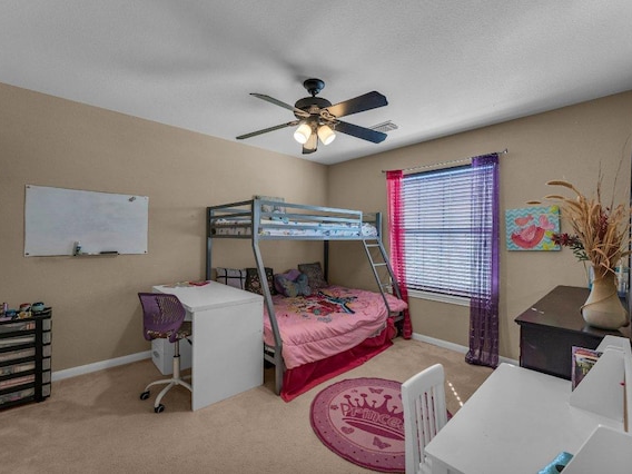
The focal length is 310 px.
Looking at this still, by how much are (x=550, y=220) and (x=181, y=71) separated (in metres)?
3.44

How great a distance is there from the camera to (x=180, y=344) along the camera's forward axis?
296cm

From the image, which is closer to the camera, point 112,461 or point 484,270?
point 112,461

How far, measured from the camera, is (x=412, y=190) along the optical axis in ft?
13.1

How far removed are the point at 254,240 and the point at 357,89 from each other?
5.14 ft

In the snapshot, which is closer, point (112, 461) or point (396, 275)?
point (112, 461)

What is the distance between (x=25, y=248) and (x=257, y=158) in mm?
2592

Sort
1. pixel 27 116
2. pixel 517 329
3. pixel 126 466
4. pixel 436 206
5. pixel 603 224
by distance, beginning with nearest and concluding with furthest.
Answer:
pixel 603 224
pixel 126 466
pixel 27 116
pixel 517 329
pixel 436 206

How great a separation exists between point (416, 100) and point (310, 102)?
112 cm

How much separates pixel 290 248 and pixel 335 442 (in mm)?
2876

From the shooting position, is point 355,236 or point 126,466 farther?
point 355,236

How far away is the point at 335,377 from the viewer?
286 centimetres

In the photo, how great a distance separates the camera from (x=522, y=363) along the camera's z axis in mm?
1578

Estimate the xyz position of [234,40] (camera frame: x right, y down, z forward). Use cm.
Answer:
(-51, -122, 190)

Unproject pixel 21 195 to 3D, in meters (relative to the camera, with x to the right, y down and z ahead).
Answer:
(-2.51, -0.36, 2.58)

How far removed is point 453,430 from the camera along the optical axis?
108cm

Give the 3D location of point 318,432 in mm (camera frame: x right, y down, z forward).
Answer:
(18, 1337, 2094)

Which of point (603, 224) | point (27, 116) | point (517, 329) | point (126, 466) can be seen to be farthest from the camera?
point (517, 329)

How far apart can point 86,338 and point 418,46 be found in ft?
12.2

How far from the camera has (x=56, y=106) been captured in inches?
107

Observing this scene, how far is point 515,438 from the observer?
41.4 inches

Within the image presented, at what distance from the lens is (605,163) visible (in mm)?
2640

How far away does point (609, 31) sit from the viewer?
5.89 ft
